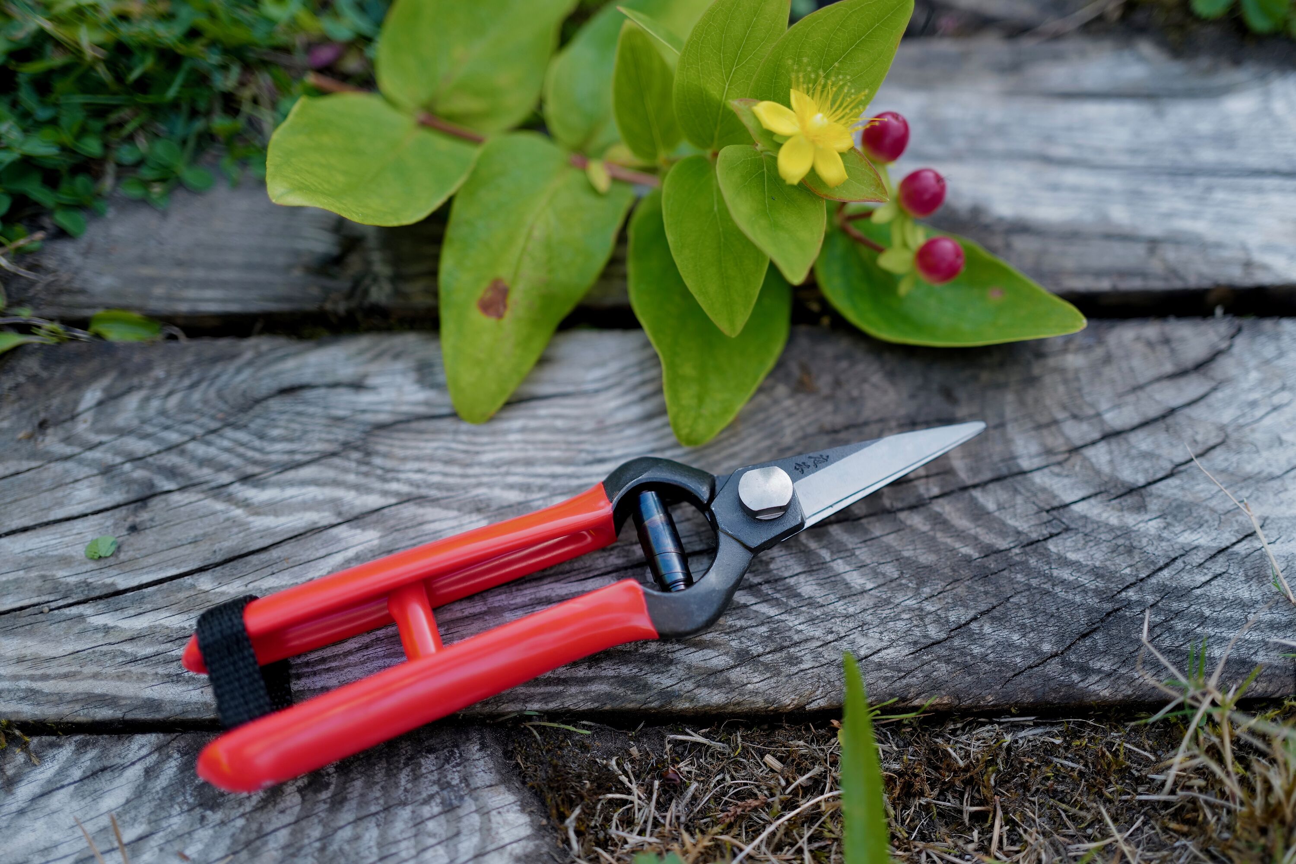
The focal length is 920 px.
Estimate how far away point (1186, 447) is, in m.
0.239
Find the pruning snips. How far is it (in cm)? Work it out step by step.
Pixel: (515, 643)
Edges: (217, 707), (981, 429)
Apparent span = sqrt((981 - 217)**2 + (707 - 429)**2) = 813 px
Actual span ~ 17.0 cm
Depth = focal length * actual span / apparent span = 920 * 17.0 / 813 = 19.2 cm
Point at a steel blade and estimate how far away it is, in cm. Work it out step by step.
Pixel: (874, 468)
Edges: (801, 499), (983, 424)
Apparent span = sqrt((983 - 801)**2 + (499 - 424)**2) = 197 px
Actual span ~ 4.6 cm
Depth = focal length * actual span / apparent span = 920 * 4.6 / 197 = 21.5 cm
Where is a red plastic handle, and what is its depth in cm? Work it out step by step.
Pixel: (424, 688)
Edges: (198, 773), (642, 602)
Apparent span = sqrt((642 - 198)**2 + (773 - 602)**2) = 476 px
Actual span ~ 9.3 cm
Depth = focal length * actual span / apparent span = 920 * 9.3 / 476 = 18.0 cm
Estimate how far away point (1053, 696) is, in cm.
21.4
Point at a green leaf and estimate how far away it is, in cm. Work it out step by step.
Pixel: (517, 264)
Edges: (463, 417), (556, 148)
Apparent span = sqrt((556 - 463)**2 + (417 - 148)**2) = 285 px
Actual span ~ 7.3 cm
Depth = focal length * actual span / apparent span = 920 * 7.3 / 285 = 23.6 cm
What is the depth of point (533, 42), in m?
0.250
